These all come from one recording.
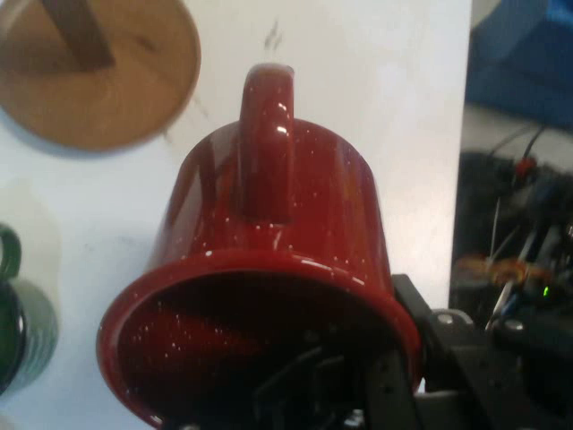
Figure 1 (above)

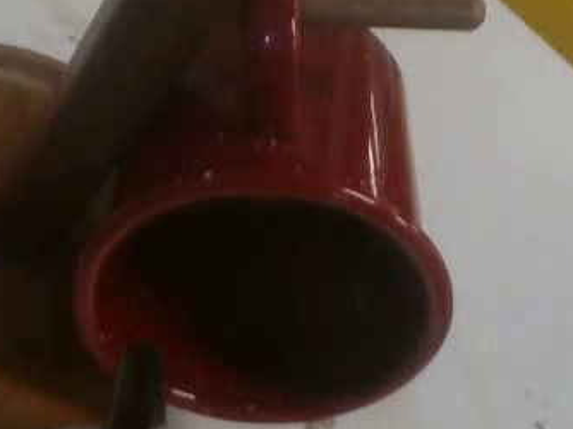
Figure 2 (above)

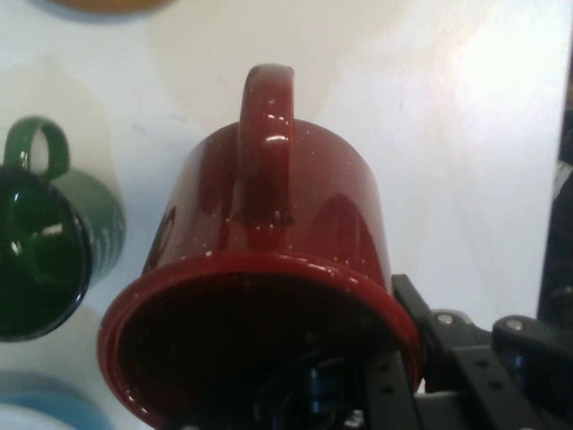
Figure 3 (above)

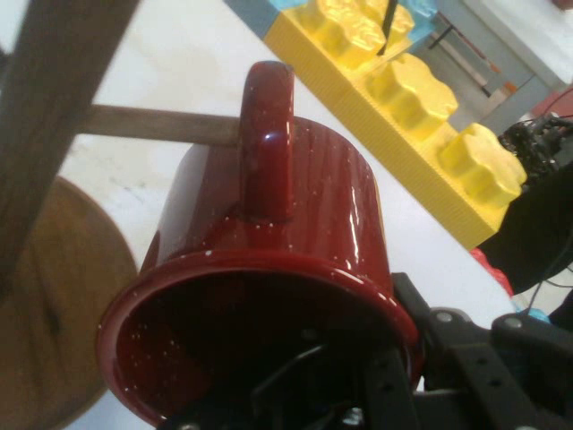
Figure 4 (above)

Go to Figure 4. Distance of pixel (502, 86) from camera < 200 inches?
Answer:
Yes.
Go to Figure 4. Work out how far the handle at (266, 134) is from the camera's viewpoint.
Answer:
4.9 inches.
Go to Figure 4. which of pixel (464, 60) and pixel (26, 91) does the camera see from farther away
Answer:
Pixel (464, 60).
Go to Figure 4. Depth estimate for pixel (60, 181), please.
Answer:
11.5 inches.
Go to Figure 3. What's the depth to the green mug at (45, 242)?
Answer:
13.3 inches.
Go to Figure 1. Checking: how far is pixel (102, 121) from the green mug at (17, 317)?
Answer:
5.7 inches.
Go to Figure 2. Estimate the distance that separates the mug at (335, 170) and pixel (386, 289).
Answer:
2.1 inches.
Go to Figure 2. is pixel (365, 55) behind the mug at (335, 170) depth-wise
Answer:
Yes.
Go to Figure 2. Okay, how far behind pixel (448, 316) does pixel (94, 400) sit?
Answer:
1.7 inches.
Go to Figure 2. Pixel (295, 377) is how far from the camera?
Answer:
12.0 inches.
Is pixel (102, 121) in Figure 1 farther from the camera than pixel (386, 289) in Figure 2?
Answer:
Yes.
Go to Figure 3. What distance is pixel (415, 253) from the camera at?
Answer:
13.5 inches.
